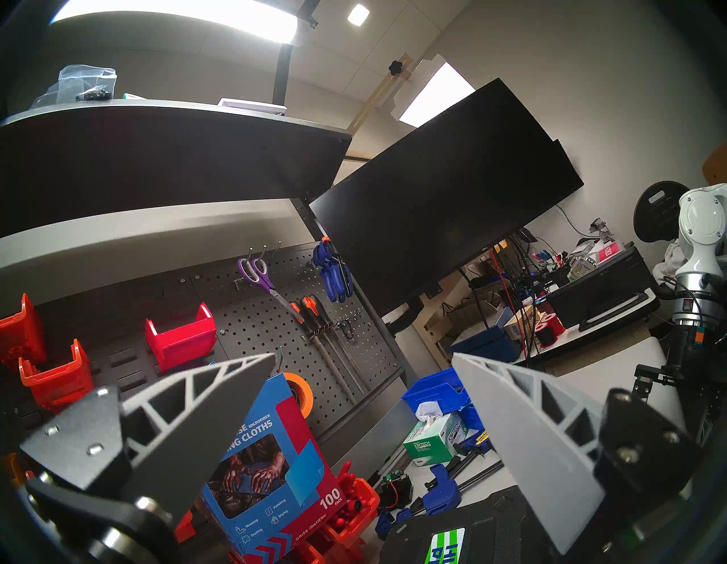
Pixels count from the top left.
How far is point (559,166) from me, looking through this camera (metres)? Close to 0.612 m.
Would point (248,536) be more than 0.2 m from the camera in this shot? Yes
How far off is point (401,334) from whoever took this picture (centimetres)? 114.8 cm, roughly.
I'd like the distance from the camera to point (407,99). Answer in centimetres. Depth: 102.2 cm.
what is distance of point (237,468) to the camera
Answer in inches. 13.3 in from the camera.
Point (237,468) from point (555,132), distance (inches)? I get 102.1 in.
